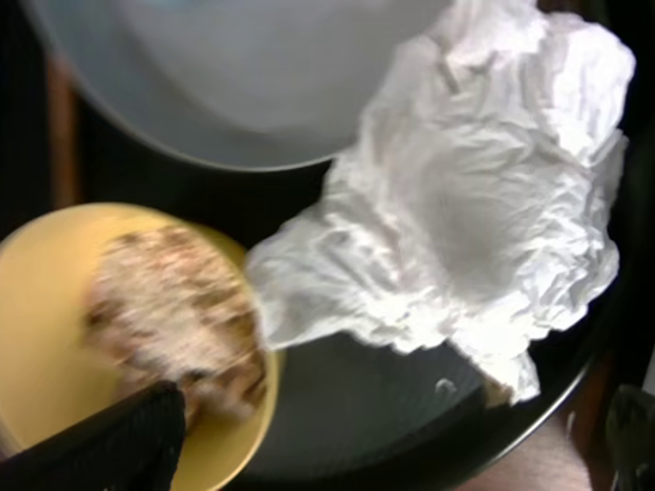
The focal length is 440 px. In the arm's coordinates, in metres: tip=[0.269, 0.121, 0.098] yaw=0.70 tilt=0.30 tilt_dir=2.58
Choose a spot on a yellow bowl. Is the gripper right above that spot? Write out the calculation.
Yellow bowl: at (40, 383)
Spot straight below the gripper: (416, 288)
Error right in the image ≈ -0.170 m
Error up in the image ≈ -0.045 m
Image right, in the arm's axes = (cos(yaw), sin(yaw)) = (cos(0.70), sin(0.70)) = (0.765, 0.644)
Image up, in the arm's axes = (-sin(yaw), cos(yaw)) = (-0.644, 0.765)
Move = error right × image right + error up × image up = -0.170 × (0.765, 0.644) + (-0.045) × (-0.644, 0.765) = (-0.101, -0.144) m
Goal = tip + move = (0.269, 0.121) + (-0.101, -0.144) = (0.168, -0.023) m
Distance to move = √((-0.101)² + (-0.144)²) = 0.176 m
Lined up (within 0.02 m)? 0.176 ≥ 0.02, so no
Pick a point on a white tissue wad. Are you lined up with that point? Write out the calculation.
White tissue wad: at (449, 250)
Spot straight below the gripper: (416, 288)
Error right in the image ≈ 0.014 m
Error up in the image ≈ 0.024 m
Image right, in the arm's axes = (cos(yaw), sin(yaw)) = (cos(0.70), sin(0.70)) = (0.765, 0.644)
Image up, in the arm's axes = (-sin(yaw), cos(yaw)) = (-0.644, 0.765)
Move = error right × image right + error up × image up = 0.014 × (0.765, 0.644) + 0.024 × (-0.644, 0.765) = (-0.005, 0.027) m
Goal = tip + move = (0.269, 0.121) + (-0.005, 0.027) = (0.264, 0.148) m
Distance to move = √((-0.005)² + 0.027²) = 0.027 m
Lined up (within 0.02 m)? 0.027 ≥ 0.02, so no
